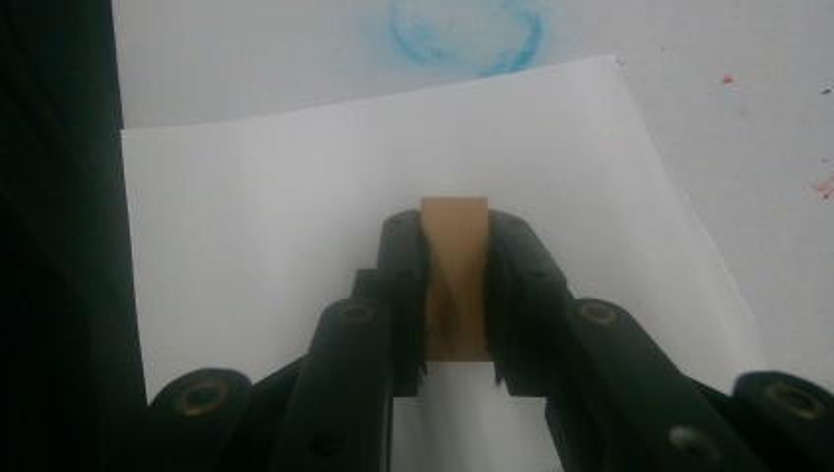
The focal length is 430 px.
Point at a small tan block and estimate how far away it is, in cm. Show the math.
Location: (453, 227)
Endpoints: (454, 197), (456, 360)
Size in the image = √((456 − 454)² + (360 − 197)²) = 163 px
Real size ≈ 3.6 cm
Depth = focal length × real size / size in the image = 430 × 3.6 / 163 = 9.5 cm
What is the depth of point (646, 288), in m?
0.117
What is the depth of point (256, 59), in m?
0.129
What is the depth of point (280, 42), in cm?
13.1
